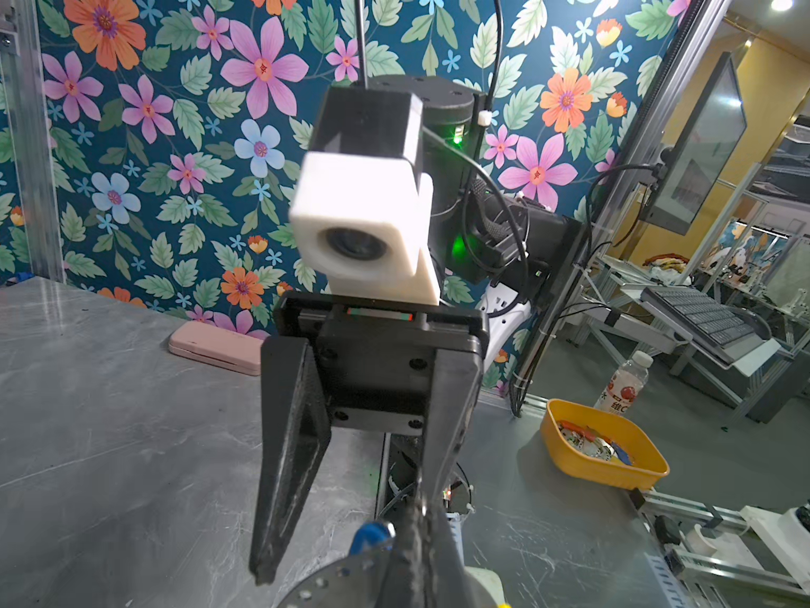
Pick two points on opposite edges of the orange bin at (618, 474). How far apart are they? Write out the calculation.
Actual size ≈ 26.4 cm
Edge pixels: (540, 431), (667, 463)
Size in the image = sqrt((667 - 540)^2 + (463 - 431)^2) = 131 px
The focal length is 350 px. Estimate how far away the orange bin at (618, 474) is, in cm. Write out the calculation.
Distance from the camera = focal length * actual size / size in the image = 350 * 26.4 / 131 = 70.5 cm
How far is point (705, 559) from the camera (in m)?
0.616
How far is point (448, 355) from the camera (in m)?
0.158
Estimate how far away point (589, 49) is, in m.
0.581
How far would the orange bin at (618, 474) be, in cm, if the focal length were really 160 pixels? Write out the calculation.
Distance from the camera = focal length * actual size / size in the image = 160 * 26.4 / 131 = 32.2 cm
